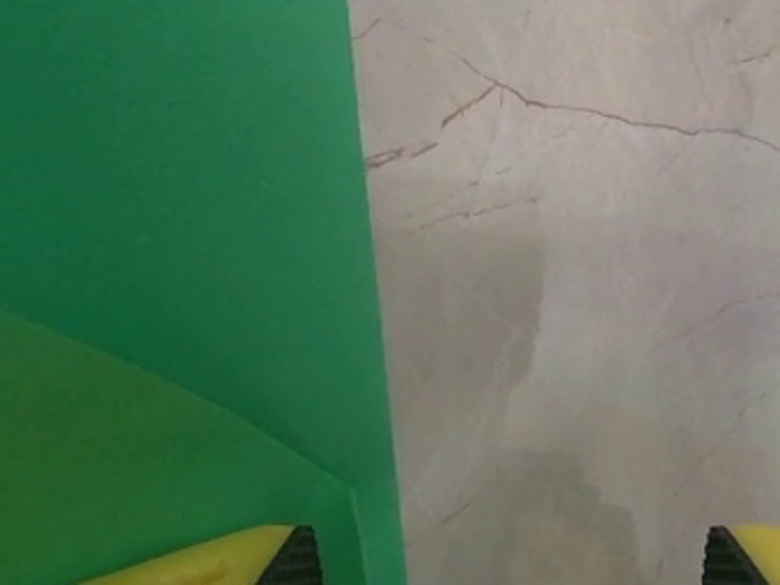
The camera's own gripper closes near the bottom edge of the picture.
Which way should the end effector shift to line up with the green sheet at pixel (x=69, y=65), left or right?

left

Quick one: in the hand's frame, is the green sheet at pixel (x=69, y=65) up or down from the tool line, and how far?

up by 5.2 cm

